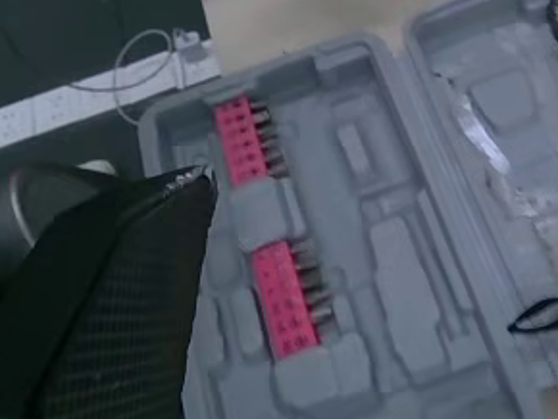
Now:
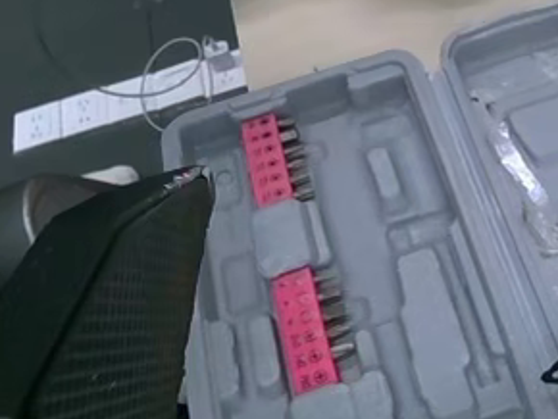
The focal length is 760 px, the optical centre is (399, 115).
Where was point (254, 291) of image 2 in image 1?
[235, 265]
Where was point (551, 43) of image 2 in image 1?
[508, 19]
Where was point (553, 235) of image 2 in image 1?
[515, 199]
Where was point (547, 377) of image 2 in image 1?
[512, 329]
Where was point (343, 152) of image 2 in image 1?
[314, 131]
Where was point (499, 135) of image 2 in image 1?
[461, 108]
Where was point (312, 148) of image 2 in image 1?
[284, 128]
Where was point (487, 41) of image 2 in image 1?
[448, 19]
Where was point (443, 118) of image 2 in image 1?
[408, 94]
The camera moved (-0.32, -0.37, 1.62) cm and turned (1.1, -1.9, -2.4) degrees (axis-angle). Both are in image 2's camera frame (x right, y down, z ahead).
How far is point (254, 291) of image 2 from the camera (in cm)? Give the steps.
Match in image 1: (235, 265)
Lens distortion: small
Corrected for the turn = (235, 265) rotated by (-1.1, 1.9, 2.4) degrees = (254, 273)
Parallax in y = 273 - 291 = -18 px
Pixels from centre = 273 - 115 = 158 px
Depth = (focal length * move down - pixels from centre * move ahead) / parallax = (760 * (-0.37) - 158 * 1.62) / (-18) = (-281.2 - 255.96) / (-18) = -537.16 / (-18) = 29.8 cm
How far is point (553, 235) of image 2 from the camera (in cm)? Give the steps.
Match in image 1: (515, 199)
Lens distortion: small
Corrected for the turn = (515, 199) rotated by (-1.1, 1.9, 2.4) degrees = (537, 220)
Parallax in x = 537 - 553 = -16 px
Pixels from centre = 537 - 399 = 138 px
Depth = (focal length * move right - pixels from centre * move ahead) / parallax = (760 * (-0.32) - 138 * 1.62) / (-16) = (-243.2 - 223.56) / (-16) = -466.76 / (-16) = 29.2 cm
